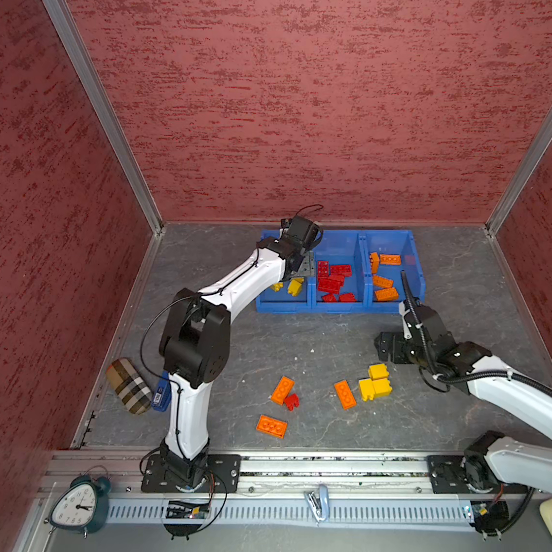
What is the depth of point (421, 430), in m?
0.822
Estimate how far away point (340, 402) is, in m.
0.853
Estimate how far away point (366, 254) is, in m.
1.014
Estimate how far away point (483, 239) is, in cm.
120.4
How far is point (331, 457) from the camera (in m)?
0.794
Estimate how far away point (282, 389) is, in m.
0.874
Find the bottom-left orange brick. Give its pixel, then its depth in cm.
(275, 427), 80.9 cm
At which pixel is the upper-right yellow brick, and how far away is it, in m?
(377, 371), 0.883 m
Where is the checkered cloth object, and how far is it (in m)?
(138, 397), 0.836 m
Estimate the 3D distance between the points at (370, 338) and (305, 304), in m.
0.202
